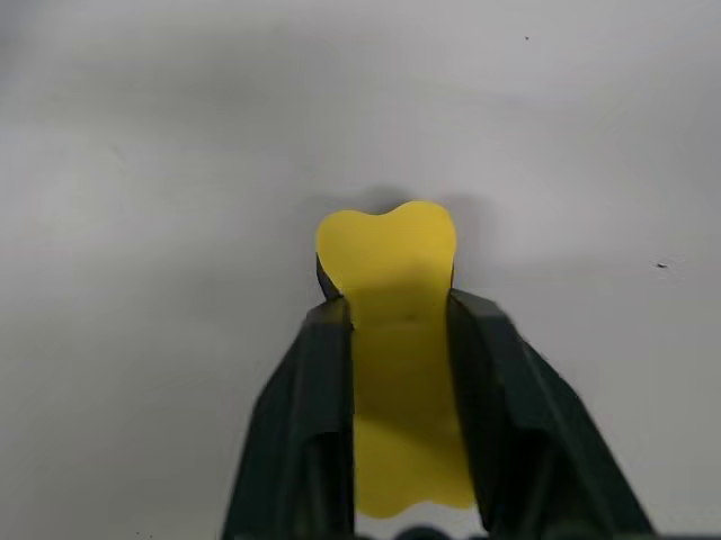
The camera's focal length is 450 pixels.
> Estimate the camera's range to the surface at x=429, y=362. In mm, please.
approximately 91 millimetres
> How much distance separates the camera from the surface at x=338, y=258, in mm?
approximately 94 millimetres
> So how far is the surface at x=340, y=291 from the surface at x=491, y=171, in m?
approximately 0.055 metres
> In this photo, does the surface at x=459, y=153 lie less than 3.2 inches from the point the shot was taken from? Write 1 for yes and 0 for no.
0
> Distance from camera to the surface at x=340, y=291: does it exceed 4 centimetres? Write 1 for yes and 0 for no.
1
